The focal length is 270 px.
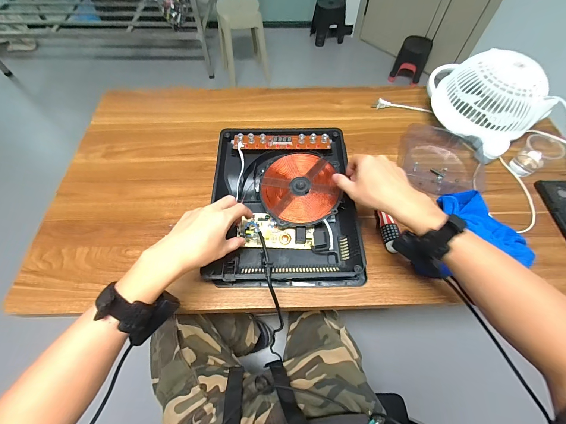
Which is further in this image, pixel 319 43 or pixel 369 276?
pixel 319 43

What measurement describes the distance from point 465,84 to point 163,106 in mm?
761

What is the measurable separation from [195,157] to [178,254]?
35.7 centimetres

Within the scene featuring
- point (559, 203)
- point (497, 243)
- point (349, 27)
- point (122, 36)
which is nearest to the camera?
point (497, 243)

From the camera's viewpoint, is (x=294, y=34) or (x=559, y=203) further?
(x=294, y=34)

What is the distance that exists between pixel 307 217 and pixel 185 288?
10.02 inches

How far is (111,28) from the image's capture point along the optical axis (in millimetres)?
1875

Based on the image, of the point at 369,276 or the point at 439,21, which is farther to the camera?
the point at 439,21

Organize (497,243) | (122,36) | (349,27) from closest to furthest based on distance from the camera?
(497,243)
(122,36)
(349,27)

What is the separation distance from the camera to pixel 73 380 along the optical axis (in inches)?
10.64

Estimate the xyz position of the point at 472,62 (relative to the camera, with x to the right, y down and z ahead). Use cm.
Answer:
(44.3, -35.1, 62.6)

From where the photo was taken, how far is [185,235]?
357 mm

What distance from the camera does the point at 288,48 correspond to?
8.211ft

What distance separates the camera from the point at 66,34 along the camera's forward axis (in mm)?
1936

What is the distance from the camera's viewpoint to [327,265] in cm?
47.8

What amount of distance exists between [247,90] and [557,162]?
30.48 inches

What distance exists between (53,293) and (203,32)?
1.895m

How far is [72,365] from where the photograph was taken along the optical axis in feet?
0.885

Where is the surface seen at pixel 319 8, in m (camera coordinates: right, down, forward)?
(0.311, -1.748, 2.291)

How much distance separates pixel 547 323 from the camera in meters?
0.279

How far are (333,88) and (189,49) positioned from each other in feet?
5.292

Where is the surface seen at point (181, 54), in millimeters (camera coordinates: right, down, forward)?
(-740, -1140, 1942)

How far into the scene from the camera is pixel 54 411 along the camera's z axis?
260 millimetres
